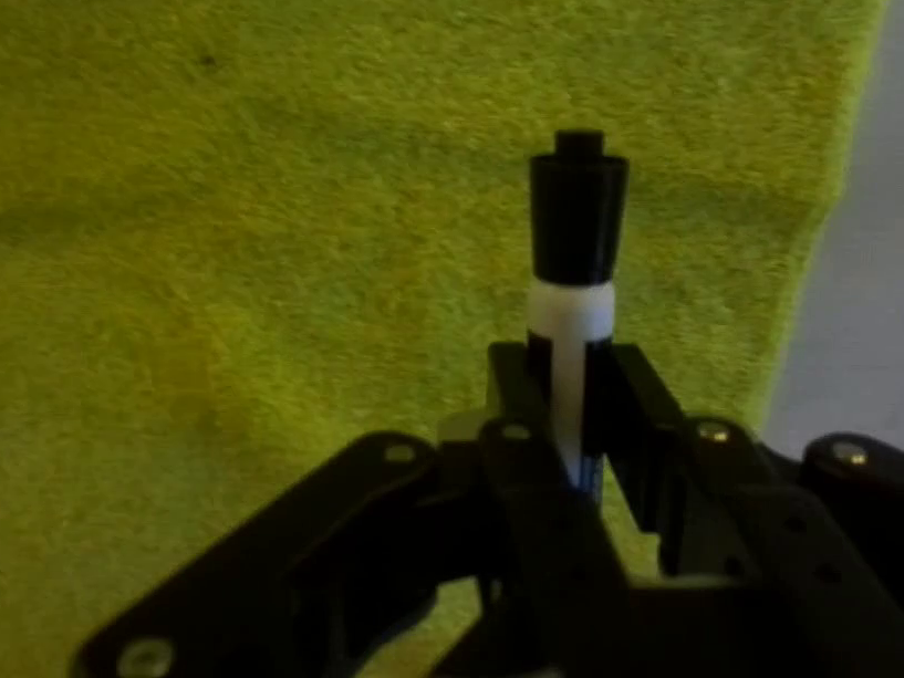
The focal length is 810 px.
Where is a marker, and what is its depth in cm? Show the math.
Pixel: (577, 176)
Endpoints: (528, 308), (613, 315)
Apparent size = √((613 − 528)² + (315 − 308)²) = 85 px
Real size ≈ 1.6 cm
Distance = focal length × real size ÷ apparent size = 810 × 1.6 ÷ 85 = 15.2 cm
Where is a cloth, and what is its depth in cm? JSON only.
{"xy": [134, 117], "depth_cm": 21.5}
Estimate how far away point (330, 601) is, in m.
0.102
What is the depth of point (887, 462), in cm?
11.7
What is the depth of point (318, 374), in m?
0.233
